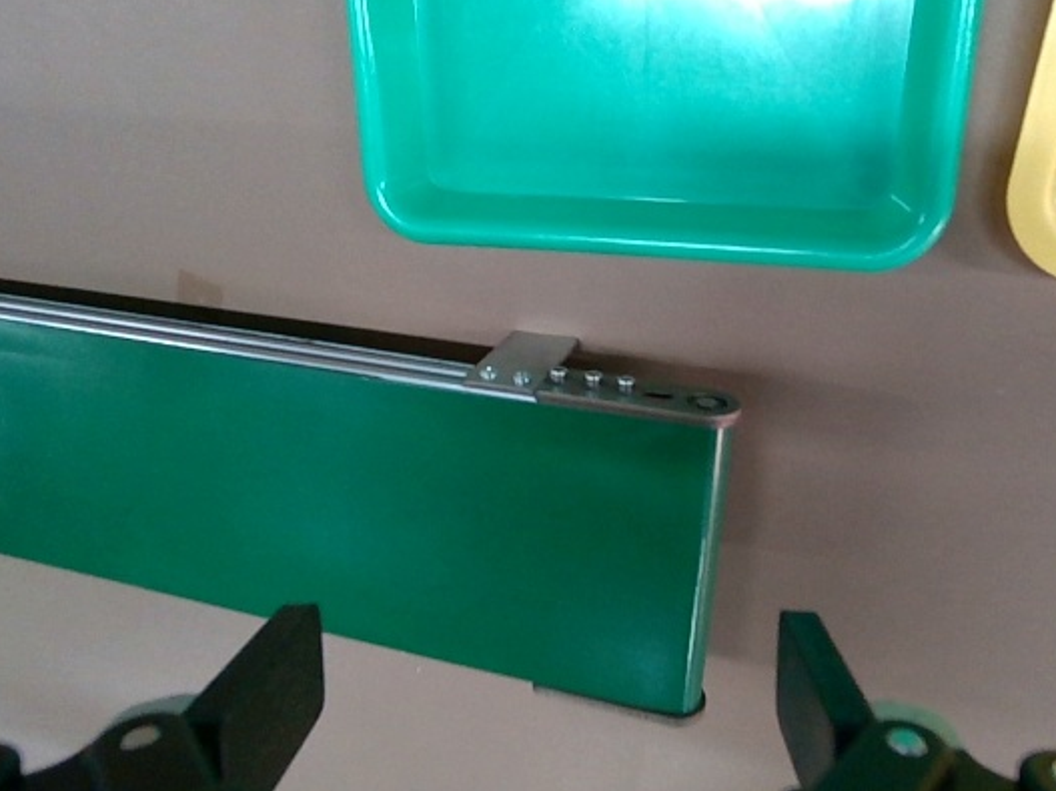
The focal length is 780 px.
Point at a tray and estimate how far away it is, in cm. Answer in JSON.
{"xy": [632, 59], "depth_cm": 32.8}
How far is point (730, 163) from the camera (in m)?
0.332
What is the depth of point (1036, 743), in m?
0.392
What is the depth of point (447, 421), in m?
0.330
